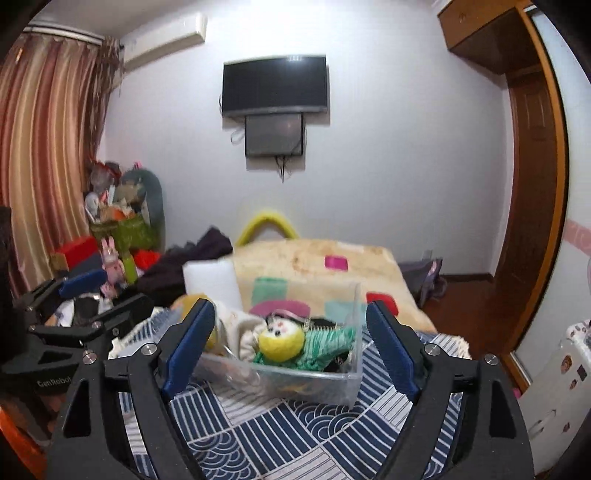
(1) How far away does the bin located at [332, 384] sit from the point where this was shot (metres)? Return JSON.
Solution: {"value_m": 0.192}
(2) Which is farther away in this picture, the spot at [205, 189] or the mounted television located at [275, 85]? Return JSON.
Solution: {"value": "spot at [205, 189]"}
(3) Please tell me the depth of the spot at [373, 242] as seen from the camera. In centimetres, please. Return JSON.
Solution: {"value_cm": 165.0}
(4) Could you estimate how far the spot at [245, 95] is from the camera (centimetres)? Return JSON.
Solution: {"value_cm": 130.1}
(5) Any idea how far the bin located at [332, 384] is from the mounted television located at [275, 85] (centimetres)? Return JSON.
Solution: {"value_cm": 162.1}
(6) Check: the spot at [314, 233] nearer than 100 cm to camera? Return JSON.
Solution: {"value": false}
